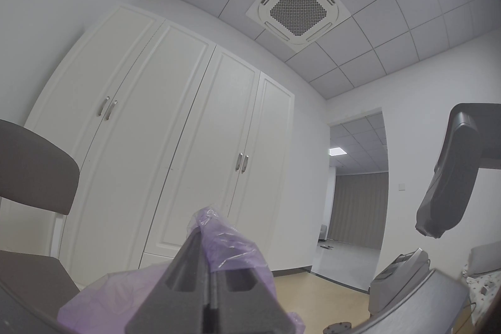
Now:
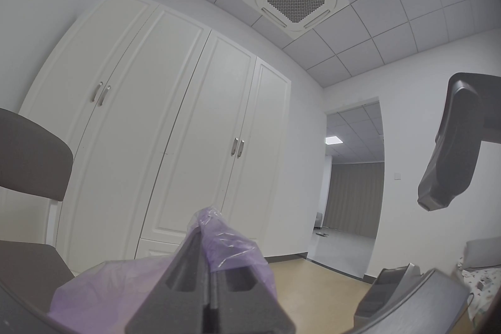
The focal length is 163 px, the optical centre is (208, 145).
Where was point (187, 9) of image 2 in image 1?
[191, 23]
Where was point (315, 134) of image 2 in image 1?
[319, 146]
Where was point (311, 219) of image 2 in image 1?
[316, 232]
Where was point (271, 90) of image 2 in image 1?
[275, 104]
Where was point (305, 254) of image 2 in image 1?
[309, 268]
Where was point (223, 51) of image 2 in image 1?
[228, 67]
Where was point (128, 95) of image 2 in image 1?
[135, 111]
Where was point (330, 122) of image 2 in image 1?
[333, 133]
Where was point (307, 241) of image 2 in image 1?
[311, 254]
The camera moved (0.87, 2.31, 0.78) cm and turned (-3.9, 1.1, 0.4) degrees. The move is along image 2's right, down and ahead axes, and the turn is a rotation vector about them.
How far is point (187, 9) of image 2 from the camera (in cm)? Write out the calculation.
In image 1: (191, 23)
Lens distortion: too large to triangulate
Depth by eye ≈ 156.7 cm
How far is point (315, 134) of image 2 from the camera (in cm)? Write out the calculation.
In image 1: (319, 146)
Lens distortion: too large to triangulate
Depth by eye ≈ 226.4 cm
